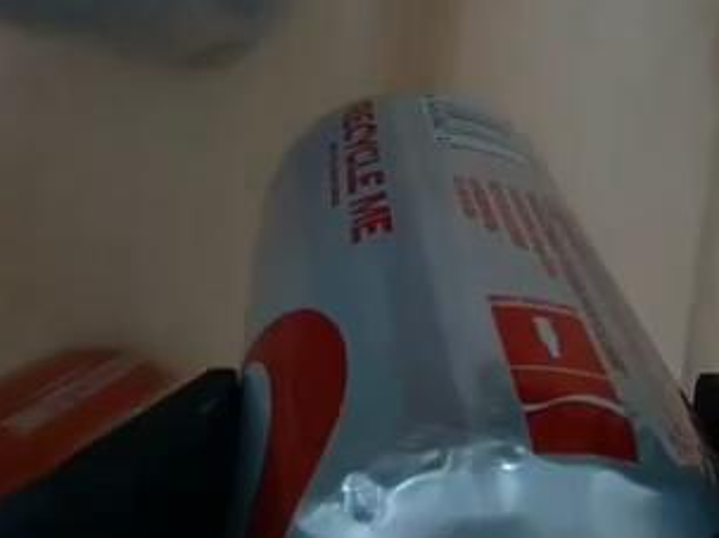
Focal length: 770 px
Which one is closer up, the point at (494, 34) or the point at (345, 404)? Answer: point at (345, 404)
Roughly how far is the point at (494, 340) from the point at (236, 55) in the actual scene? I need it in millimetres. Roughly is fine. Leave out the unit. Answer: 140
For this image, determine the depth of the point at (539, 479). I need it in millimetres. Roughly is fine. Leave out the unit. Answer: 65
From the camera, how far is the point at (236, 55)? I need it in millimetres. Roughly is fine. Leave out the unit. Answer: 196
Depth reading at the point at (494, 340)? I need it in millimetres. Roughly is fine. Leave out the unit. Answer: 77
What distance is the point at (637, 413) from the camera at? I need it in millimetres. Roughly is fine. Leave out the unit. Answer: 73
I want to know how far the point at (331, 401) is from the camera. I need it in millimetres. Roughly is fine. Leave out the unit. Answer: 77
